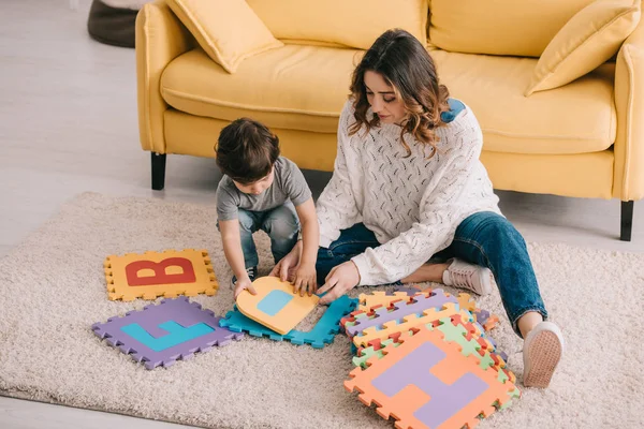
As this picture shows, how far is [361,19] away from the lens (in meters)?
3.10

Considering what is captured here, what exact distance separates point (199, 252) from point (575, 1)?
60.0 inches

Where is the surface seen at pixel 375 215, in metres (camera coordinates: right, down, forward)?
(0.16, 0.00, 2.54)

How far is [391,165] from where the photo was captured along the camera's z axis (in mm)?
2473

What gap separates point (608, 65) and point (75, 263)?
1847 millimetres

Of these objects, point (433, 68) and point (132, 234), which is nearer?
point (433, 68)

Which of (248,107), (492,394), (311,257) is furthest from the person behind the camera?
(248,107)

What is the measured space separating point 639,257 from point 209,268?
131 cm

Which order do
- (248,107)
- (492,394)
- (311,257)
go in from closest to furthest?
(492,394), (311,257), (248,107)

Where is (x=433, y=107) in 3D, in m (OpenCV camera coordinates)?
(0.29, -0.28, 2.28)

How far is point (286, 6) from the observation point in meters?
3.17

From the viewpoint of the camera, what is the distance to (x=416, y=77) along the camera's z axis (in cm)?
221

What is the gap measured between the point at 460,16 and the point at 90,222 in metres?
1.48

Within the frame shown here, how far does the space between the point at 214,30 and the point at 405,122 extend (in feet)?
2.96

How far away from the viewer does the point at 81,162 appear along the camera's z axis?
129 inches

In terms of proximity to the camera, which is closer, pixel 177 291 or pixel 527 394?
pixel 527 394

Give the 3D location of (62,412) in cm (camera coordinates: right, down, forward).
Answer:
(-59, 45, 198)

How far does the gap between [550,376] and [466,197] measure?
0.60 metres

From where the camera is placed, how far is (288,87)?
280cm

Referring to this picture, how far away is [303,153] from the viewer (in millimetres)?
2885

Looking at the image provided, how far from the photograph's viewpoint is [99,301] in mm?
2379

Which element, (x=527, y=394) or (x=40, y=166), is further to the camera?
(x=40, y=166)

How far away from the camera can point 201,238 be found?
274cm
